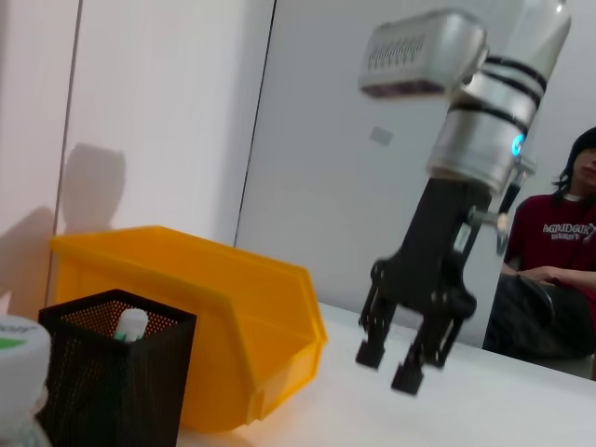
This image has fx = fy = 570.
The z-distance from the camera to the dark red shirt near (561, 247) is 1.96 m.
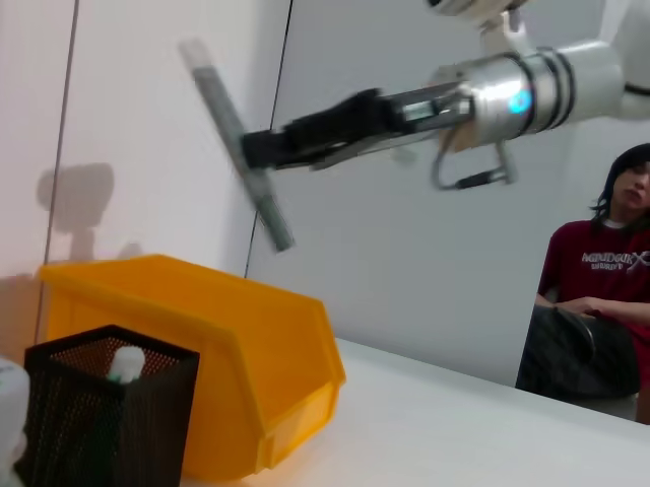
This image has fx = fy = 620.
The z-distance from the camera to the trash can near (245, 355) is 0.40 m.
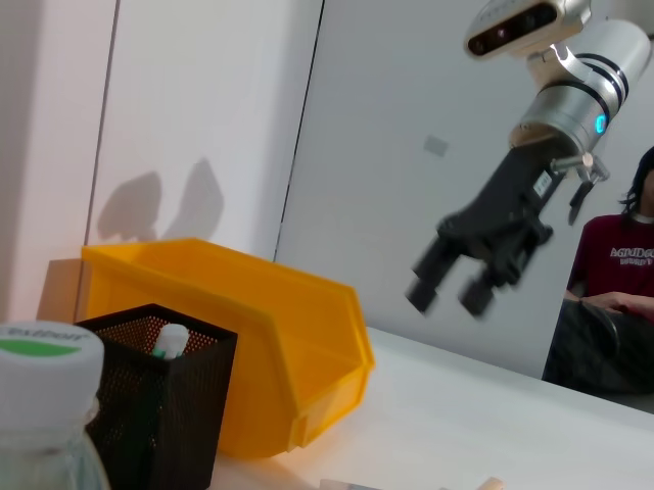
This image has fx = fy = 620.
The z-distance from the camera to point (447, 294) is 0.82 m.
